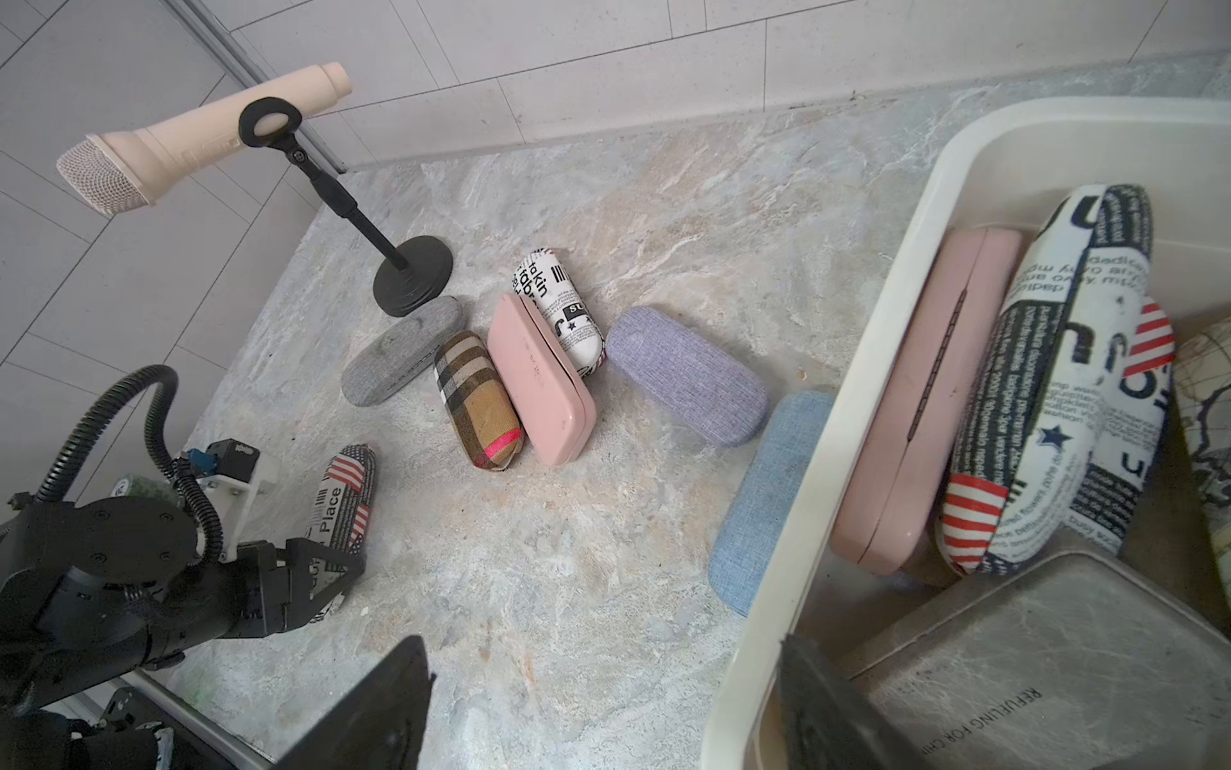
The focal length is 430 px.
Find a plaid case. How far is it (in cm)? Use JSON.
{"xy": [477, 400], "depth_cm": 42.0}
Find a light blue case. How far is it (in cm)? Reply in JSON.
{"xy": [765, 494], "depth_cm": 29.7}
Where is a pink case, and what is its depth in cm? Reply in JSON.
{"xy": [926, 414], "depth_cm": 18.6}
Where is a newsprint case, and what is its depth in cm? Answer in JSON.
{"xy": [560, 310], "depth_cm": 42.9}
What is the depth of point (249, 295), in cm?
72.7
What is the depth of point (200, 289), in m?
0.67
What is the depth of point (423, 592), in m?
0.40
